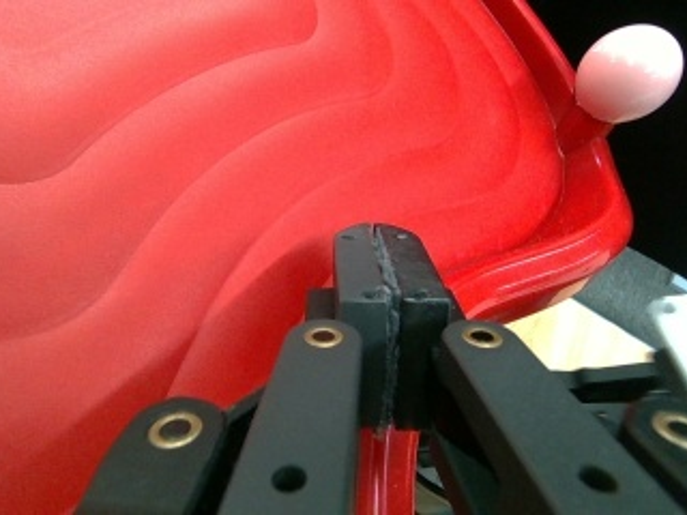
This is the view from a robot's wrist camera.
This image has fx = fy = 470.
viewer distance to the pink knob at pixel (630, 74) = 15cm
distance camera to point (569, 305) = 56cm
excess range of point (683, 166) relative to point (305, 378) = 103cm
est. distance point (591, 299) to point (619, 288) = 12cm
